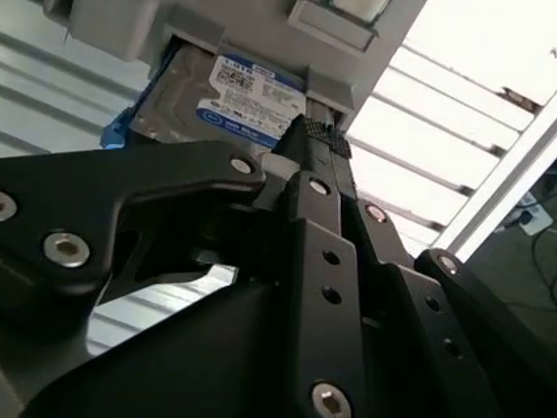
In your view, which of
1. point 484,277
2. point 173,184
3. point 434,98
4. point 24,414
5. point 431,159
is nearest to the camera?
point 24,414

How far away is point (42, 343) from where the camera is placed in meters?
0.073

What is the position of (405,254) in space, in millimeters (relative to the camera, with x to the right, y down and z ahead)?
(30, 11, 122)

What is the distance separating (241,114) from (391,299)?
0.181 meters

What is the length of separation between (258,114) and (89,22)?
102 mm

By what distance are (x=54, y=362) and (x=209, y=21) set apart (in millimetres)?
294

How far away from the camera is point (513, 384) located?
0.103 m

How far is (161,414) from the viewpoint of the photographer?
6.5 centimetres

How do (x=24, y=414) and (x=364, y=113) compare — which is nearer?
(x=24, y=414)

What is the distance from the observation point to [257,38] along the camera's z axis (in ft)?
1.099

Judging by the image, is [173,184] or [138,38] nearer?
[173,184]

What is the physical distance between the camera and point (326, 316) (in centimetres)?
8.3

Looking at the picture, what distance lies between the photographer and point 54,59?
35.9 cm

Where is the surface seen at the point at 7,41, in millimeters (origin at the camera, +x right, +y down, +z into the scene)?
(-189, -117, 353)

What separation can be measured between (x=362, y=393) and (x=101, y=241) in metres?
0.044

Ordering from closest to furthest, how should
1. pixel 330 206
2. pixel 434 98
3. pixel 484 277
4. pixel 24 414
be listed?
1. pixel 24 414
2. pixel 330 206
3. pixel 434 98
4. pixel 484 277

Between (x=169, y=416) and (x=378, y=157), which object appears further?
(x=378, y=157)

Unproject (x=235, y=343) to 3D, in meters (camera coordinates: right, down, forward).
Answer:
(-0.007, 0.020, 0.081)

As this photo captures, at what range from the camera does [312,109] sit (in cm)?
31.2

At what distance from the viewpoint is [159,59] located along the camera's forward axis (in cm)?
31.2

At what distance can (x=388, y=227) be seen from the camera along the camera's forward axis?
13.1cm

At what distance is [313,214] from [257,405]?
0.166 ft

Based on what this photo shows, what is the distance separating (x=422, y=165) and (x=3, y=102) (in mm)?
318
